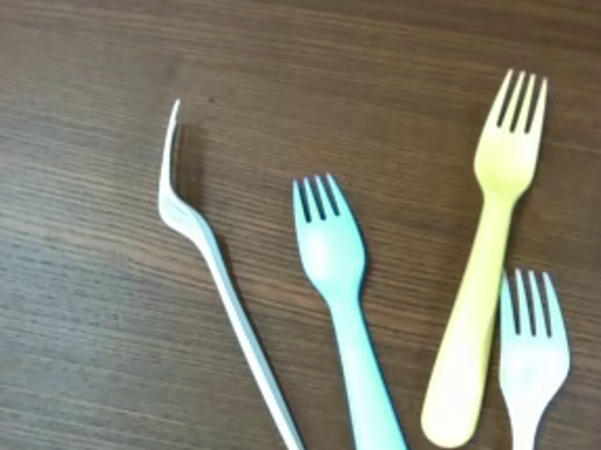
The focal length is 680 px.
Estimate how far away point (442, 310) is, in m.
0.281
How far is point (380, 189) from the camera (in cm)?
29.0
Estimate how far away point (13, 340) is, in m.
0.282
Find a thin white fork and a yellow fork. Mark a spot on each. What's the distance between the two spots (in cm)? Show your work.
Thin white fork: at (535, 342), depth ≈ 26.6 cm
Yellow fork: at (512, 137), depth ≈ 28.7 cm
Offset in the image plane ≈ 8.6 cm
Depth offset = 28.7 - 26.6 = 2.1 cm
Distance = sqrt(offset in the image plane^2 + depth offset^2) = sqrt(8.6^2 + 2.1^2) = 8.9 cm
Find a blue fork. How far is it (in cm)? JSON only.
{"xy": [325, 222], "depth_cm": 27.6}
